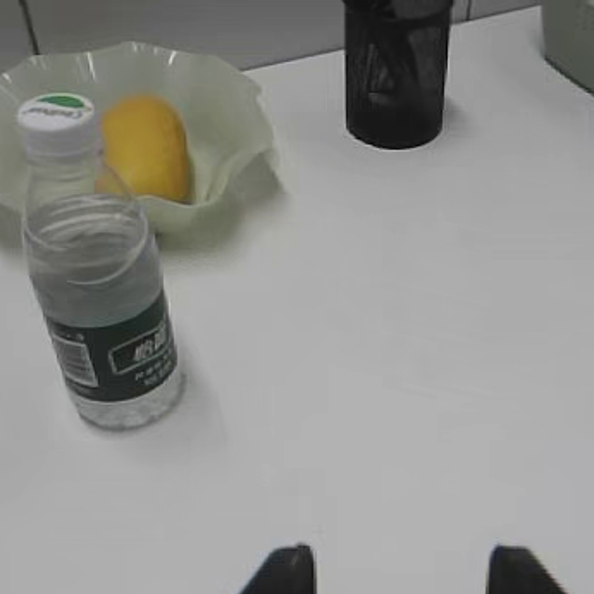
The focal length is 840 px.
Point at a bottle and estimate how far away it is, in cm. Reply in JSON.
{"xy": [90, 245], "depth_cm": 37.0}
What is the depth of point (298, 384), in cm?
47.6
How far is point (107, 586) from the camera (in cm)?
38.7
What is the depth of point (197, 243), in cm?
56.1
